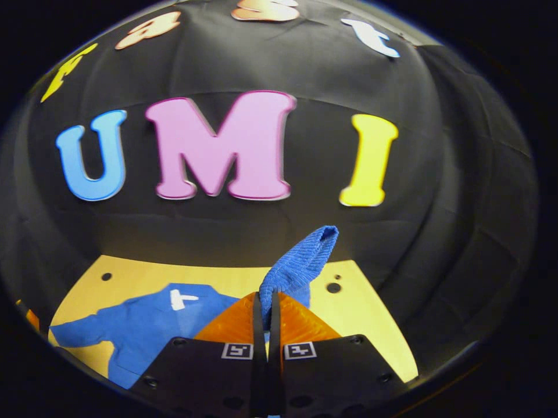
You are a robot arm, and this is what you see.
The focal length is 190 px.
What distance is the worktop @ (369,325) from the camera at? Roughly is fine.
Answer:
The depth is 0.38 meters.
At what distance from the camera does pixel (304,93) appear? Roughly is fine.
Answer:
Estimated at 0.37 meters.
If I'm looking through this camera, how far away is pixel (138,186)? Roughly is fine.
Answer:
It's about 0.41 meters away.
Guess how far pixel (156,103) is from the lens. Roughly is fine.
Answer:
It's about 0.30 meters away.
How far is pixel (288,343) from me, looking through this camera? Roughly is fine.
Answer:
Around 0.07 meters.
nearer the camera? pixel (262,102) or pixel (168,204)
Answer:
That's pixel (262,102).
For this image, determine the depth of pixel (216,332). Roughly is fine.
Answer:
Approximately 0.07 meters.
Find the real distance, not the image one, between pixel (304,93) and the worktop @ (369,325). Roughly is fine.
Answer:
About 0.71 meters, straight-line.
